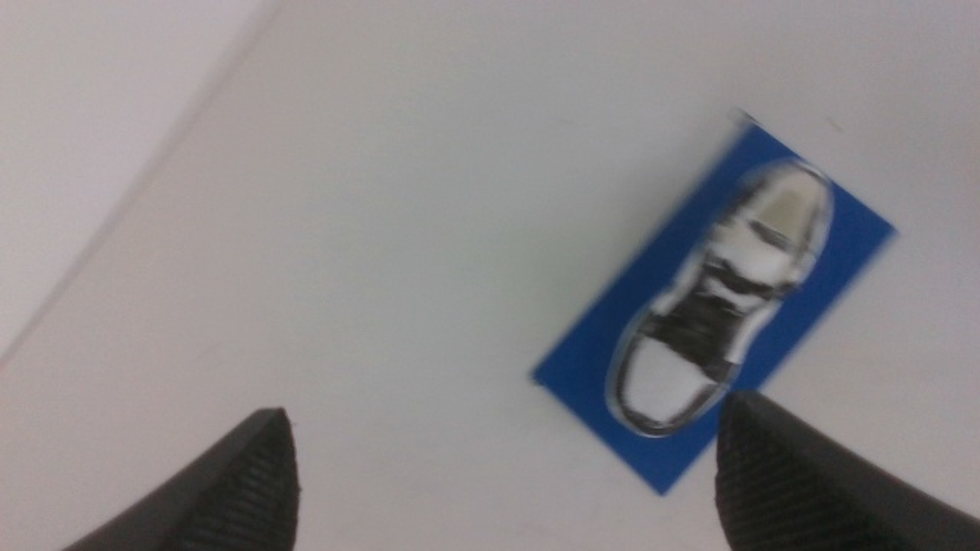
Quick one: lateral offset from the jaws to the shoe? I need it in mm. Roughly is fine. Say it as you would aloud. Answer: Right one hundred three millimetres
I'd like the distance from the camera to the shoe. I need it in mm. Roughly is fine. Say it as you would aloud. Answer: Three hundred thirty-four millimetres
